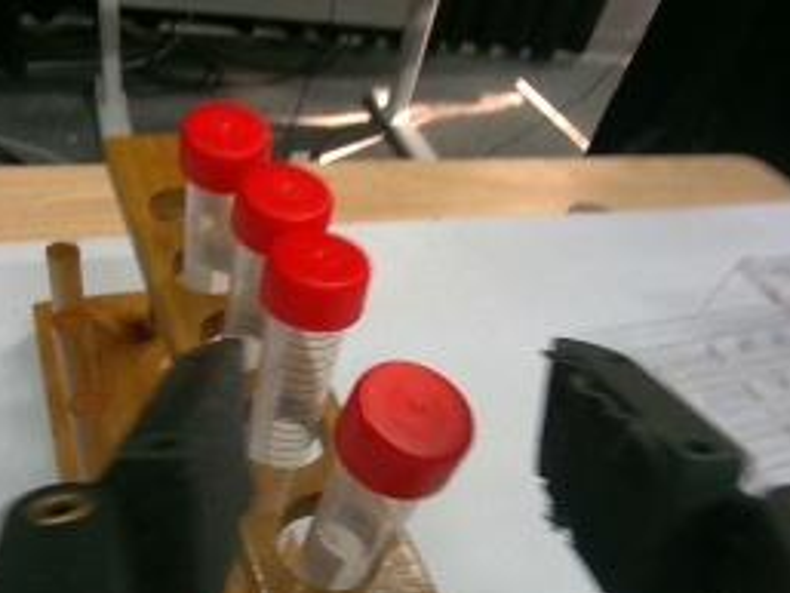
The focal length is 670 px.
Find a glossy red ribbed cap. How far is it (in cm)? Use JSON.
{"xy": [315, 268], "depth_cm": 12.5}
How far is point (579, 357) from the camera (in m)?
0.095
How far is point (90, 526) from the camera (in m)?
0.065
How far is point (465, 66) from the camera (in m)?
2.204
